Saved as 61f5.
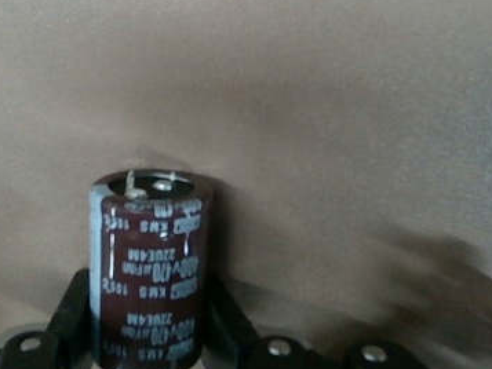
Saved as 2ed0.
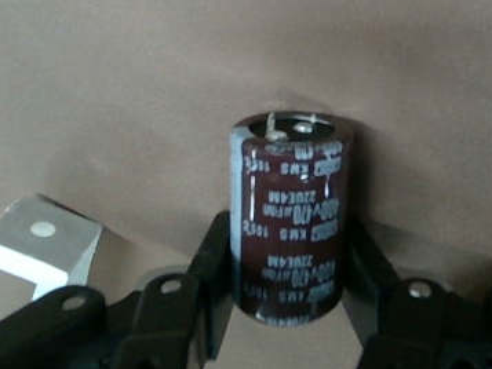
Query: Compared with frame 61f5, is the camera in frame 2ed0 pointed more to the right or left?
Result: left
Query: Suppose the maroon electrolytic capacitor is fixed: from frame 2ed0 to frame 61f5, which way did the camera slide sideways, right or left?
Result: right
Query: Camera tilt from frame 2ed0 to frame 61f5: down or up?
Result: up
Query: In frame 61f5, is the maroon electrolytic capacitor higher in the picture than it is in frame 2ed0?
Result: no
